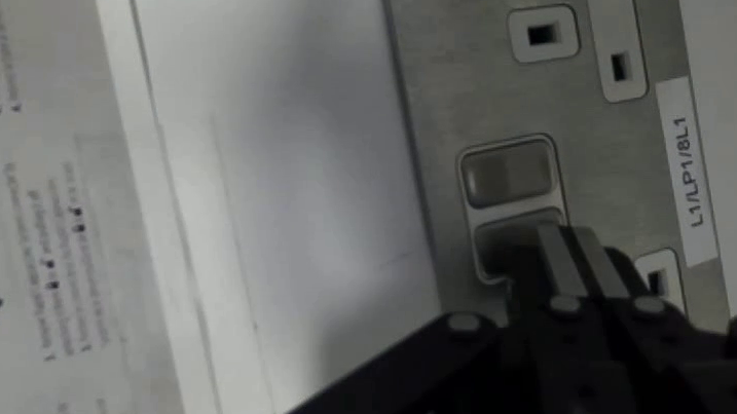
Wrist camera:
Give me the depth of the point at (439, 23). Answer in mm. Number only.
163

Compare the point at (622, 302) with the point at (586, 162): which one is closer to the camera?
point at (622, 302)

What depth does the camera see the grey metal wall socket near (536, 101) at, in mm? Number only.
171

